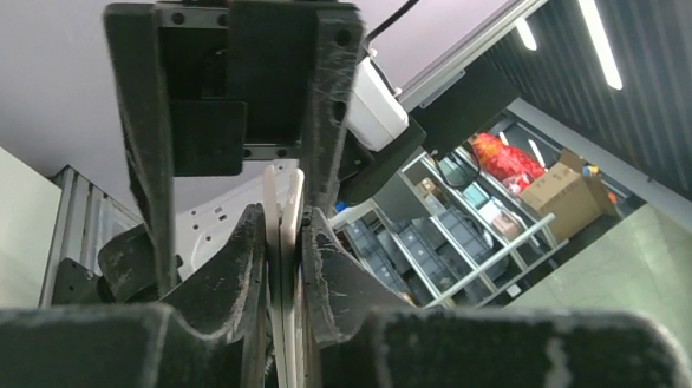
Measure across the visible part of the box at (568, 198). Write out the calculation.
Physical span: about 54.4 cm
Endpoints: (545, 173), (590, 221)
Span in pixels = sqrt((590 - 545)^2 + (221 - 173)^2) = 66 px
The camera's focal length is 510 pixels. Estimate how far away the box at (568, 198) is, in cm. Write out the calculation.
Depth = focal length * physical span / span in pixels = 510 * 54.4 / 66 = 420.4 cm
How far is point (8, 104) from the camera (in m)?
0.730
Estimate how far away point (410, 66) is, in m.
0.868
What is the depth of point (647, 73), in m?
3.244
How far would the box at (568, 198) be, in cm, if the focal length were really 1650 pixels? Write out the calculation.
Depth = focal length * physical span / span in pixels = 1650 * 54.4 / 66 = 1360.0 cm
